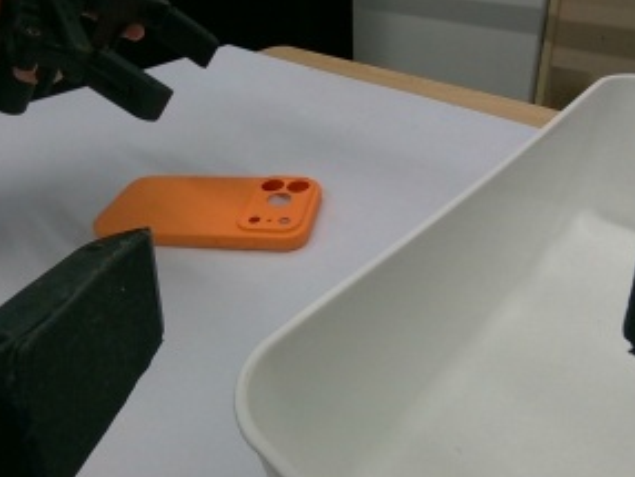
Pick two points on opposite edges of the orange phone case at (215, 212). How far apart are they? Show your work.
Physical size ≈ 15.3 cm
Opposite edges: (101, 212), (314, 212)
Size in the image = 314 - 101 = 213 px
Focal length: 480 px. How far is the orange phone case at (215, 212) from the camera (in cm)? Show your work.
Depth = focal length · physical size / size in the image = 480 · 15.3 / 213 = 34.5 cm
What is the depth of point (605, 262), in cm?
27.6
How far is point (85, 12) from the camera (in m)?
0.302
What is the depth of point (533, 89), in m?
1.493
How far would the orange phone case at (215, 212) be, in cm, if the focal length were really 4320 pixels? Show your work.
Depth = focal length · physical size / size in the image = 4320 · 15.3 / 213 = 310.3 cm
